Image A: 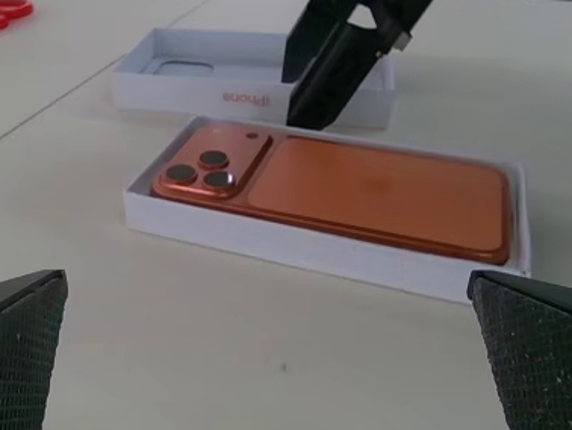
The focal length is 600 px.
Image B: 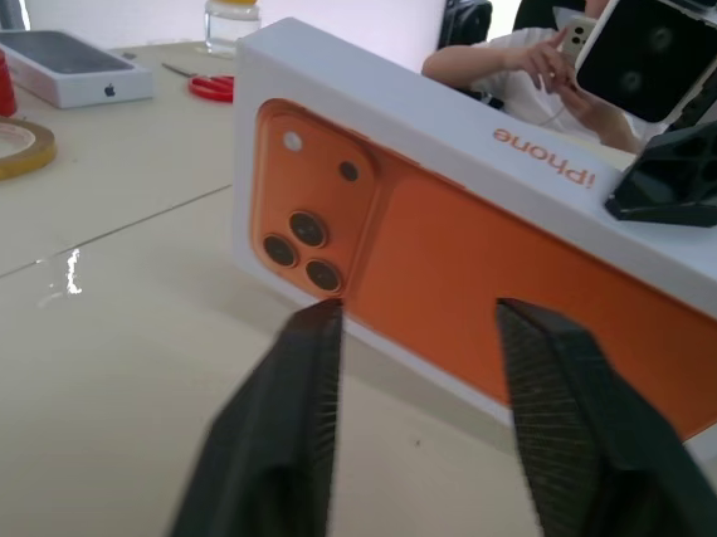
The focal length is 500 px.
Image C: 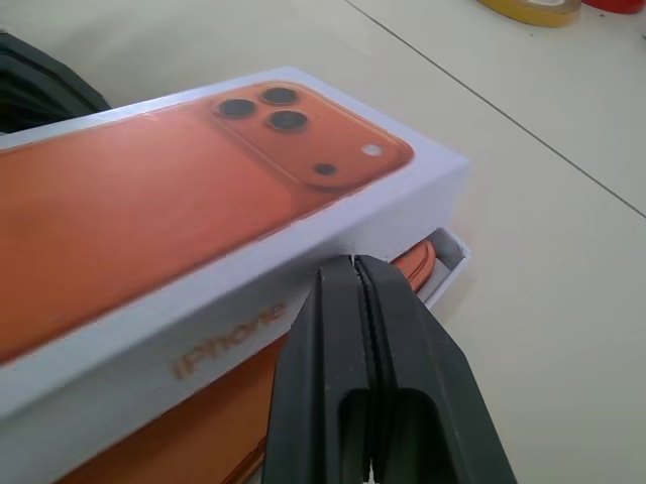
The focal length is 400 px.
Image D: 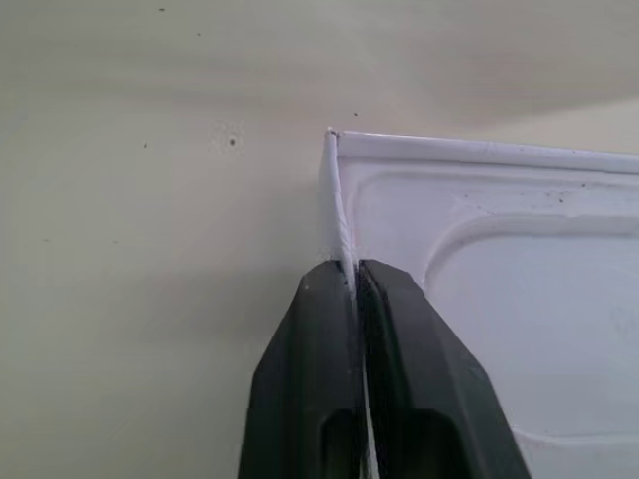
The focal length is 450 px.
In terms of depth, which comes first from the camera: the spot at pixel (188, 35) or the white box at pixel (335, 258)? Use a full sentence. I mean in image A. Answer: In the depth comparison of the spot at pixel (188, 35) and the white box at pixel (335, 258), the closer one is the white box at pixel (335, 258).
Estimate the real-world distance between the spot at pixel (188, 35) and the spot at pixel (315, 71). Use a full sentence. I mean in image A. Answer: The segment joining the spot at pixel (188, 35) and the spot at pixel (315, 71) has a length of 15.6 cm.
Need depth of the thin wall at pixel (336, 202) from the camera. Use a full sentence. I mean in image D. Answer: Measured from the camera, the thin wall at pixel (336, 202) is 10.2 cm away.
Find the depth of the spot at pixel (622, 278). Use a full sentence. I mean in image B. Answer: The image puts the spot at pixel (622, 278) at a depth of 13.8 cm.
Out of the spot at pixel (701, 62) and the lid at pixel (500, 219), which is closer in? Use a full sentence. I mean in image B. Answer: Checking the spot at pixel (701, 62) against the lid at pixel (500, 219), the one with less depth is the lid at pixel (500, 219).
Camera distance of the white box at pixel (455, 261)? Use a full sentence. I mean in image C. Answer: Along the camera's viewing axis, the white box at pixel (455, 261) is 15.3 cm out.
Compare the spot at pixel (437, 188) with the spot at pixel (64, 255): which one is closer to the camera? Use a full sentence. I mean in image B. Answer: Of the spot at pixel (437, 188) and the spot at pixel (64, 255), the one in front from the camera's view is the spot at pixel (437, 188).
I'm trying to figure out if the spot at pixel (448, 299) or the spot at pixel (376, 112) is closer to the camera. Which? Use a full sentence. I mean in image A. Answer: Between the spot at pixel (448, 299) and the spot at pixel (376, 112), the lens is nearest to the spot at pixel (448, 299).
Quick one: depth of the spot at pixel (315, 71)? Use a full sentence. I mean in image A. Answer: Looking through the camera, the spot at pixel (315, 71) is about 32.9 cm away.
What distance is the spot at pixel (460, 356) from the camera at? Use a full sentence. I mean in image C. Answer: Relative to the camera, the spot at pixel (460, 356) sits at a depth of 6.6 cm.
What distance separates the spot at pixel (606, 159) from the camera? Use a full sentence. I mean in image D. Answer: Along the camera's viewing axis, the spot at pixel (606, 159) is 13.4 cm out.
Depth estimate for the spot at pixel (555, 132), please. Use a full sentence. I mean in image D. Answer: The spot at pixel (555, 132) appears at a camera distance of 16.0 cm.
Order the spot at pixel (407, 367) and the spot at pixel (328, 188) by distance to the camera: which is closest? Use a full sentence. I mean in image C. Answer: Of the spot at pixel (407, 367) and the spot at pixel (328, 188), nearest the camera position is the spot at pixel (407, 367).
